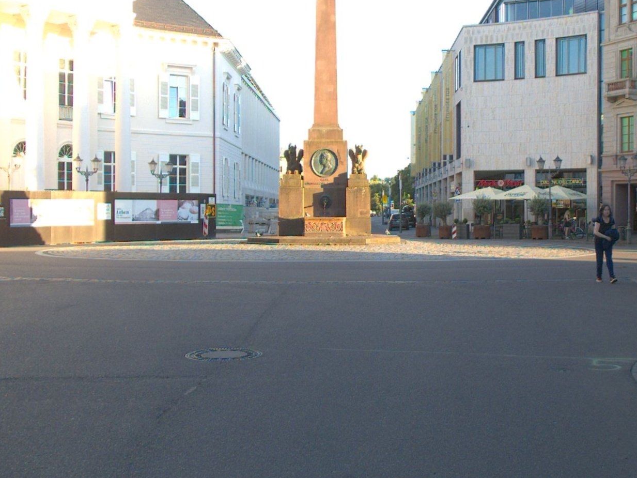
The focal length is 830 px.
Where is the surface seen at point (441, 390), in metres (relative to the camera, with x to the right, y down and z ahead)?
(1.03, 1.20, 6.92)

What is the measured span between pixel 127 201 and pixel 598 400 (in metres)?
41.5

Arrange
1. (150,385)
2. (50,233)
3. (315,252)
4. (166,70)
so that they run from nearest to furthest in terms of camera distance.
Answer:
(150,385)
(315,252)
(50,233)
(166,70)

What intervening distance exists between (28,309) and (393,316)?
558 centimetres

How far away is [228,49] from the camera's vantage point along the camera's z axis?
197ft

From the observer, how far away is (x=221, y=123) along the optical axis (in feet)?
199

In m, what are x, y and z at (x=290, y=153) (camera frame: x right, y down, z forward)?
(-1.11, -3.29, 33.56)

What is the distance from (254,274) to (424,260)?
6250 millimetres

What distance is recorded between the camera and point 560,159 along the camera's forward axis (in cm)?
5535

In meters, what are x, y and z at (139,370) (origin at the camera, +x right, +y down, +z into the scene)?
(-1.64, 1.15, 7.88)

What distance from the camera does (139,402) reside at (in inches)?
262

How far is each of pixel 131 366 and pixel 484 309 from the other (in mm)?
6284

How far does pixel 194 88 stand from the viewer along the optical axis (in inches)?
2315

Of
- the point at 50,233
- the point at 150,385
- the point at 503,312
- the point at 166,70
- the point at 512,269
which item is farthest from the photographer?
the point at 166,70

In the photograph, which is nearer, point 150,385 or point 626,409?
point 626,409

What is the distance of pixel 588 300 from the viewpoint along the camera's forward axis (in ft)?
46.0

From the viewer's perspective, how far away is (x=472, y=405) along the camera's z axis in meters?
6.41

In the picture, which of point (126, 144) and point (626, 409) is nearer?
point (626, 409)

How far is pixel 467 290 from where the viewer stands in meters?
15.7

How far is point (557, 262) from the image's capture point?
23.3m

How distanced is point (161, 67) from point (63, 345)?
50449 millimetres

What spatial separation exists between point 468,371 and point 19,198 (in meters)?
36.8

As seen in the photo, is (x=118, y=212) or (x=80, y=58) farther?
(x=80, y=58)
